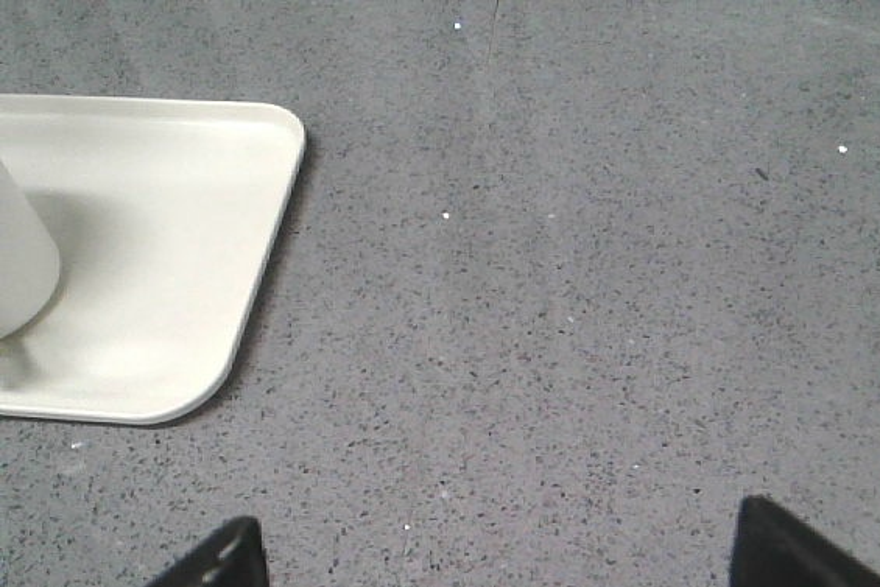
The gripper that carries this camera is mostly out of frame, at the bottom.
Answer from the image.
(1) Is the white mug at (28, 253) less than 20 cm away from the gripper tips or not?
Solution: No.
